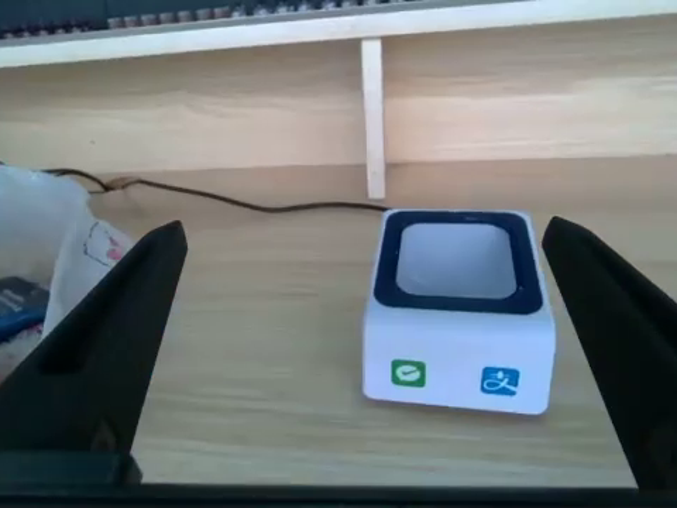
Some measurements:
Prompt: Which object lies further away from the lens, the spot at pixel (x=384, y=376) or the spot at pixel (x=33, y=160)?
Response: The spot at pixel (x=33, y=160)

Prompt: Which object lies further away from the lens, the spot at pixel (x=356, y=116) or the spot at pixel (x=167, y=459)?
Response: The spot at pixel (x=356, y=116)

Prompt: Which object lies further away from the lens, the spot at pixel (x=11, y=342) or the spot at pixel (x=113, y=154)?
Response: The spot at pixel (x=113, y=154)

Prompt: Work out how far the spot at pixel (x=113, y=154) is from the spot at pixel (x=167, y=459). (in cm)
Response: 46.2 centimeters

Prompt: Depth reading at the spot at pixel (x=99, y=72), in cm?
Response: 51.7 centimeters

